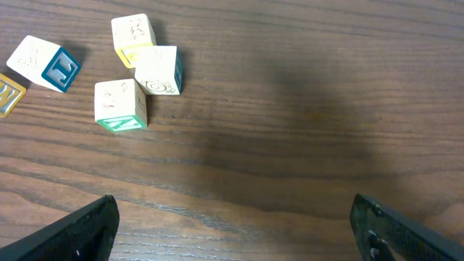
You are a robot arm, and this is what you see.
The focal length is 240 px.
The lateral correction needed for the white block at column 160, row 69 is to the left.
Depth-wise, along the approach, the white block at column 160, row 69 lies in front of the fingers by 11.1 centimetres.
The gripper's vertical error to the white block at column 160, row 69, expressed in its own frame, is 3.8 centimetres up.
